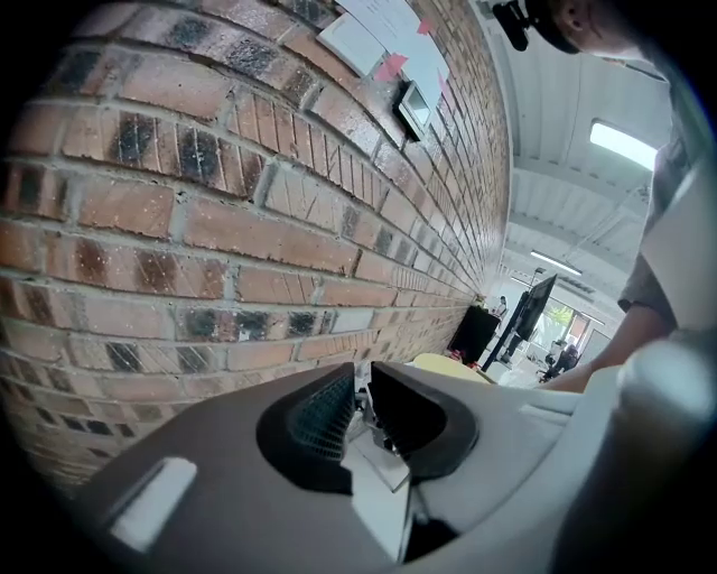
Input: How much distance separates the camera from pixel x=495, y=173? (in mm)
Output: 751 mm
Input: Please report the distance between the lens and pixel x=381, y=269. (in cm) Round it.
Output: 35 cm
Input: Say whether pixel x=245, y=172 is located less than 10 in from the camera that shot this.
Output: yes
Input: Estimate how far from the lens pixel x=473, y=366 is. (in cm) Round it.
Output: 168 cm
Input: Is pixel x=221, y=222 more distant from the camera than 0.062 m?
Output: yes
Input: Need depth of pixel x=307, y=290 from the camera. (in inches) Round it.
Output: 10 in
